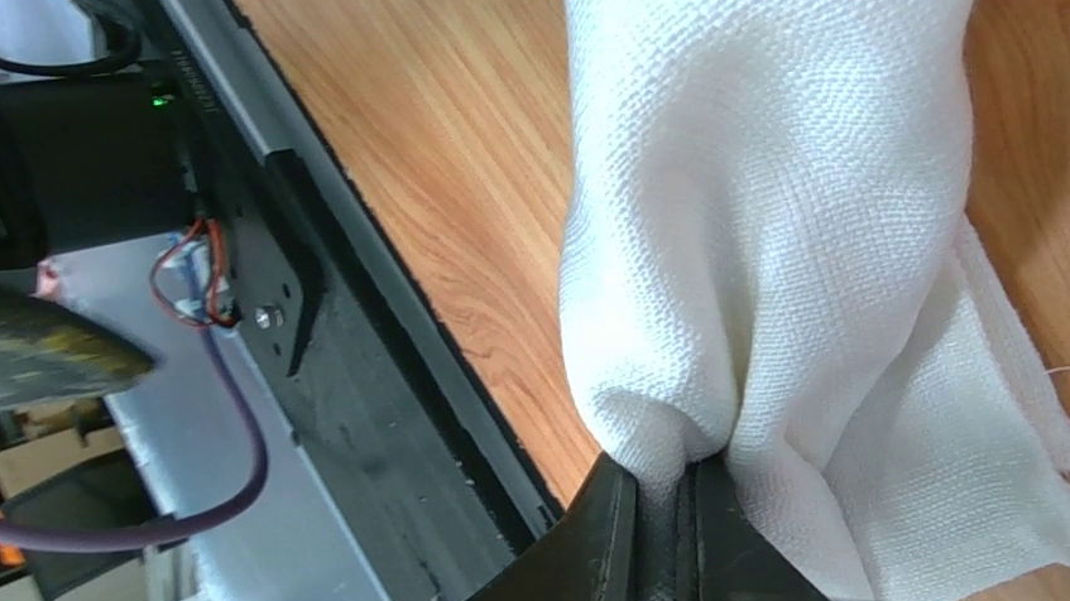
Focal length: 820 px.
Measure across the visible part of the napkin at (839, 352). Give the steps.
Physical size ≈ 6.8 cm
Edges: (570, 380), (1025, 333)
Size in the image = √((1025 - 570)² + (380 - 333)²) = 457 px
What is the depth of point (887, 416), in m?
0.131
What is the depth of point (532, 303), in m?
0.208
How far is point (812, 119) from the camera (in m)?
0.102
